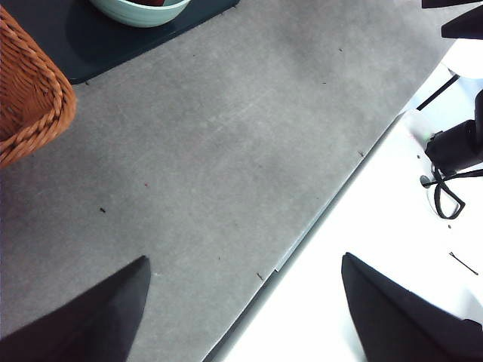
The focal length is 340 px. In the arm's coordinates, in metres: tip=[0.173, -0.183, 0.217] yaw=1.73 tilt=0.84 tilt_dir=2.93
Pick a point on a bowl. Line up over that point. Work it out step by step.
Bowl: pixel (140, 12)
Where the gripper would land: (162, 302)
Offset right in the picture ≈ -0.053 m
Offset up in the picture ≈ 0.243 m
Picture right, in the arm's axes = (cos(yaw), sin(yaw)) = (cos(1.73), sin(1.73)) = (-0.159, 0.987)
Picture up, in the arm's axes = (-sin(yaw), cos(yaw)) = (-0.987, -0.159)
Move = offset right · picture right + offset up · picture up = -0.053 · (-0.159, 0.987) + 0.243 · (-0.987, -0.159) = (-0.231, -0.091) m
New position = tip + move = (0.173, -0.183) + (-0.231, -0.091) = (-0.058, -0.274) m
Distance to move = √((-0.231)² + (-0.091)²) = 0.248 m
Lined up before moving (within 0.02 m)? 0.248 ≥ 0.02, so no
